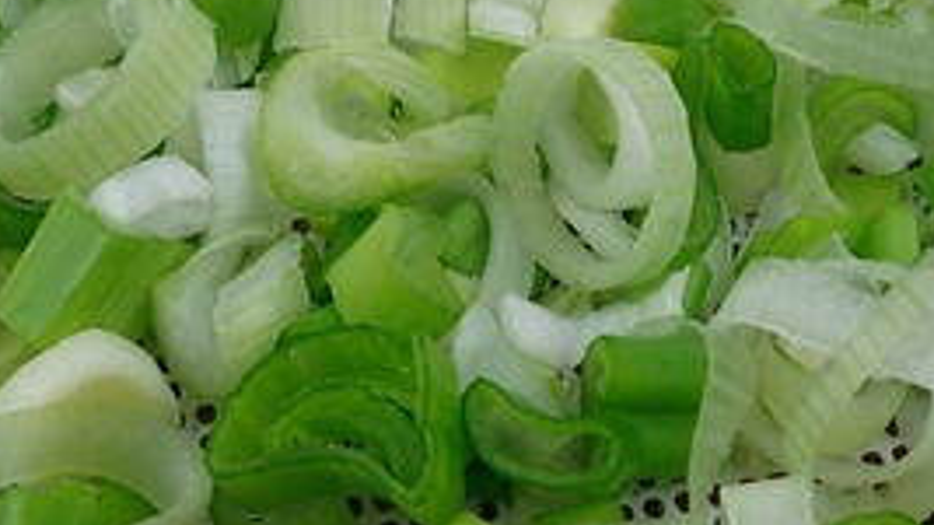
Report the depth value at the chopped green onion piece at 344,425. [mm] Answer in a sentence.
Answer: Seen from the camera, the chopped green onion piece at 344,425 lies at a depth of 234mm.
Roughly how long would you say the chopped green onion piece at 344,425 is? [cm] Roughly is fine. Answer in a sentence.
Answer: At its longest, the chopped green onion piece at 344,425 measures roughly 2cm.
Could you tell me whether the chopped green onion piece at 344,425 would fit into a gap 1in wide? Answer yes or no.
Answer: yes
